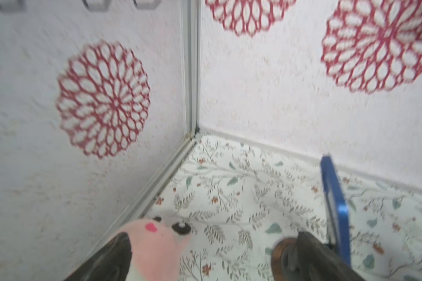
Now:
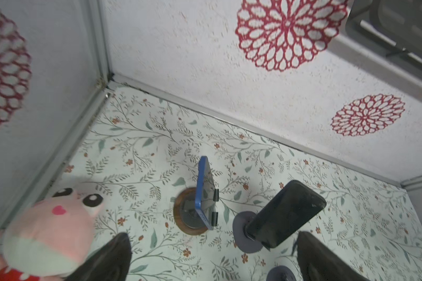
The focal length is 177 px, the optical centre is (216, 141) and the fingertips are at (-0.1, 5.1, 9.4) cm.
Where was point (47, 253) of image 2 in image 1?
[133, 274]
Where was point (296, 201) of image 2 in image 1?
out of view
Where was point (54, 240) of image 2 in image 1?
[143, 260]
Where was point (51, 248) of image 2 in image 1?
[137, 269]
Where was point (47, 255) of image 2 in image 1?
[133, 276]
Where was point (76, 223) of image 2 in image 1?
[165, 249]
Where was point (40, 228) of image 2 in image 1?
[134, 240]
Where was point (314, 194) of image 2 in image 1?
out of view
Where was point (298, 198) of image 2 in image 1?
out of view
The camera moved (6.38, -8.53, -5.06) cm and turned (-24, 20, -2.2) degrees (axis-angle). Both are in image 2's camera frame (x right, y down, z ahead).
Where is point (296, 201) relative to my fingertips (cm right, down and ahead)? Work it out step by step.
In image 1: out of view, so can't triangulate
Estimated depth: about 30.1 cm
Right of the camera: about 13.7 cm
Down from the camera: about 9.7 cm
From the fingertips = (right, down, depth) - fingertips = (13.7, 9.7, 30.1) - (-0.1, 5.1, 9.4) = (13.8, 4.6, 20.7) cm
Between the fingers? no
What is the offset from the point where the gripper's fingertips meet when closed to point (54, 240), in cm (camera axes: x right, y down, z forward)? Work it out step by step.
In image 1: (143, 260)
Lens distortion: small
Corrected for the turn = (143, 260) rotated by (24, -20, 2.2) degrees = (74, 181)
Parallax in y = 181 - 240 = -59 px
Pixels from centre = 181 - 141 = 40 px
Depth = (focal length * move down - pixels from centre * move ahead) / parallax = (177 * (-8.53) - 40 * (-5.06)) / (-59) = (-1509.81 - (-202.4)) / (-59) = -1307.41 / (-59) = 22.2 cm
Right of the camera: about -20.2 cm
Down from the camera: about 11.7 cm
From the fingertips = (right, down, depth) - fingertips = (-20.2, 11.7, 22.2) - (-0.1, 5.1, 9.4) = (-20.1, 6.6, 12.8) cm
Between the fingers? no
